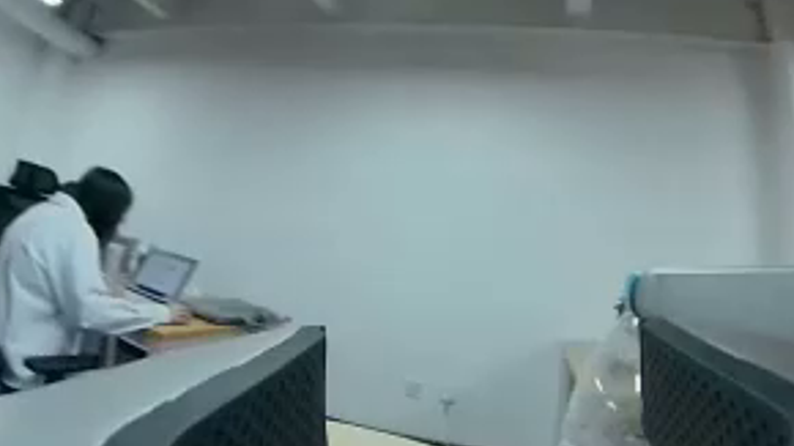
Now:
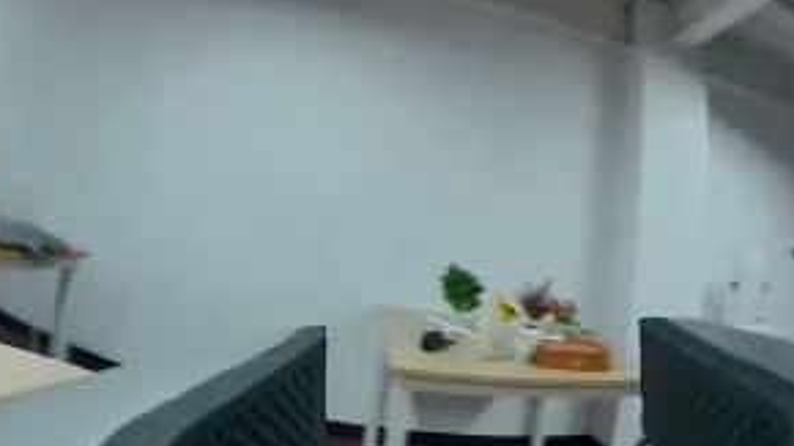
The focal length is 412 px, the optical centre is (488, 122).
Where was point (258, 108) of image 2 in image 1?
[427, 169]
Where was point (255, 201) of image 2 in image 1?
[437, 253]
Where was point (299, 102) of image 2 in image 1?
[463, 158]
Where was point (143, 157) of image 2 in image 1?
[331, 226]
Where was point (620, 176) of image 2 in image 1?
[782, 179]
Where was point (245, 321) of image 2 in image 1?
[438, 363]
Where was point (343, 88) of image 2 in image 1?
[501, 139]
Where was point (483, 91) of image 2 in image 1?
[632, 119]
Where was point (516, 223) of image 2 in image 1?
[685, 242]
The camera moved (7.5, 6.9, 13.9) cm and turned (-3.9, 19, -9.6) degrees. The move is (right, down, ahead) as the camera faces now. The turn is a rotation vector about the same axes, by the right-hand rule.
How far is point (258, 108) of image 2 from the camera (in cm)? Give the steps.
In image 1: (427, 169)
Lens distortion: too large to triangulate
Depth ≈ 215.8 cm
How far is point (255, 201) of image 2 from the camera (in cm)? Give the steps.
In image 1: (437, 253)
Lens distortion: too large to triangulate
Depth ≈ 204.6 cm
